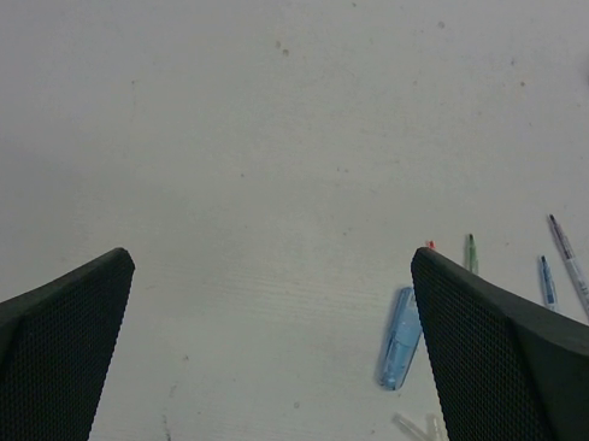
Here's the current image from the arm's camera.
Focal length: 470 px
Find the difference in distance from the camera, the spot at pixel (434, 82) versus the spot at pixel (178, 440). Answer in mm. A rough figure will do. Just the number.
128
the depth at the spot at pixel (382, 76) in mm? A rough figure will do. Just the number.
459
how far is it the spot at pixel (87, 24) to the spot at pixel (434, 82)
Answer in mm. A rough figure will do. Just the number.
333
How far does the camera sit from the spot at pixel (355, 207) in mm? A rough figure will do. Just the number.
419
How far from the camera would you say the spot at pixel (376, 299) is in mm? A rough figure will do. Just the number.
402
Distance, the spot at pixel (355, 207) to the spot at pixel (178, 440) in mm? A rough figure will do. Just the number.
232
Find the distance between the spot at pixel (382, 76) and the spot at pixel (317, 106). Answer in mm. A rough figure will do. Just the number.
79
